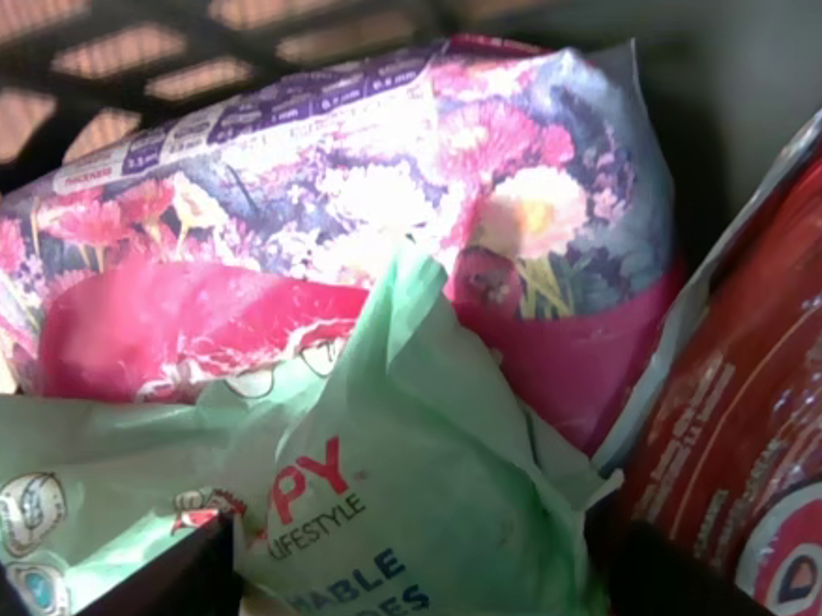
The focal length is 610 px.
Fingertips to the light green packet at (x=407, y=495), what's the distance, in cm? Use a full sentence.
The straight-line distance between the gripper tips and the light green packet at (x=407, y=495) is 2.2 centimeters.
